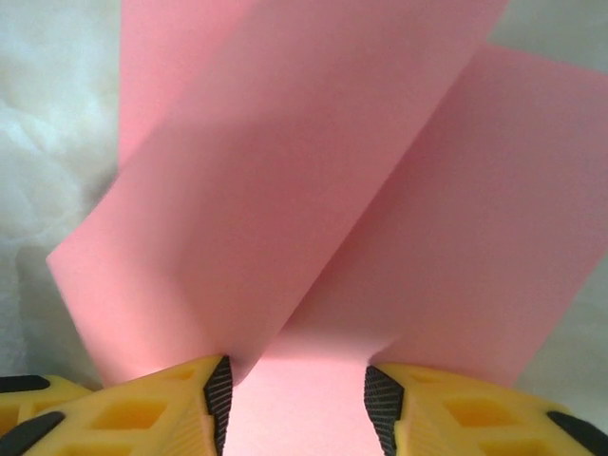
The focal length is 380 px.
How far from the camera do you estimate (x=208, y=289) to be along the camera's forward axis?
0.091 meters

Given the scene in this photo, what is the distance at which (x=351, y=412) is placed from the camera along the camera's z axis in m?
0.093

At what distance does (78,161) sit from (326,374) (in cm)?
8.1

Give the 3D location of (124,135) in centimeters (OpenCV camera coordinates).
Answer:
(-4.1, -2.2, 8.5)

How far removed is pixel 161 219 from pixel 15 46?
0.168ft

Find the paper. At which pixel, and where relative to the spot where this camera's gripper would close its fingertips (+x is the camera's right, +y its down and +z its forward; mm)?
(313,190), offset (1, -44, -19)

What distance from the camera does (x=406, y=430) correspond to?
0.077 meters

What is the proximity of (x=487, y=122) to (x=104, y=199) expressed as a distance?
0.286 feet

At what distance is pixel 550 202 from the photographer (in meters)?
0.063

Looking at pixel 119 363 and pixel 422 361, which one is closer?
pixel 422 361

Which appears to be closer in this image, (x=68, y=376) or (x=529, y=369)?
(x=529, y=369)

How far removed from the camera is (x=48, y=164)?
0.095 metres

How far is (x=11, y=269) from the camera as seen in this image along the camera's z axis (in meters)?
0.115

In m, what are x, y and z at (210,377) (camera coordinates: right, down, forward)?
(-0.020, 0.032, 0.081)

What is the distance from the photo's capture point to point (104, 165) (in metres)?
0.090

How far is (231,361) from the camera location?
3.82 inches

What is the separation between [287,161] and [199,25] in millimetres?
31

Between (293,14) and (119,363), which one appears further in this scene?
(119,363)
